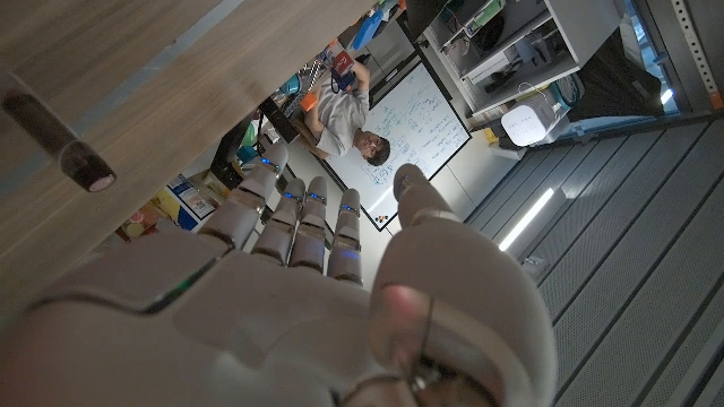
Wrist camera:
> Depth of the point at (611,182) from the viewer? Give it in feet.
5.7
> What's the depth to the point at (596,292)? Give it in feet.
4.3
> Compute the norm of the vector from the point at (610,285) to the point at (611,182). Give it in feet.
2.7
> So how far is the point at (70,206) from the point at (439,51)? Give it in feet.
8.6
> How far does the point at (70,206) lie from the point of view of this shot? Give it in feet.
1.0
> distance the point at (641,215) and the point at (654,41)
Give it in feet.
3.3
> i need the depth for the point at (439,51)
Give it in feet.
7.5
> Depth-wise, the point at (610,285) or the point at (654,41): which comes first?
point at (610,285)
